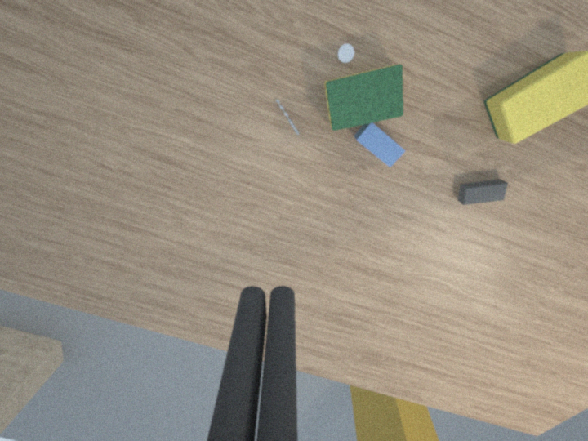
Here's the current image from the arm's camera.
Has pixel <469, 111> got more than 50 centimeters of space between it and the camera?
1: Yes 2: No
2
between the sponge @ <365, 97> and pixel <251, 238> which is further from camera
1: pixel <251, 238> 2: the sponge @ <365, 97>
1
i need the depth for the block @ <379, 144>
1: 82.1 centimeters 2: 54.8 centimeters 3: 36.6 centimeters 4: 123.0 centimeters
3
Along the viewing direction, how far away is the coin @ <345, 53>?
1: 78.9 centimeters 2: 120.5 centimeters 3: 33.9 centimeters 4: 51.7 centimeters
3
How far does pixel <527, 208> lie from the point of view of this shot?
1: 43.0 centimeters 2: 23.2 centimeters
1
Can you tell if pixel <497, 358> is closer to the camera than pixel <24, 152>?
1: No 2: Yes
1
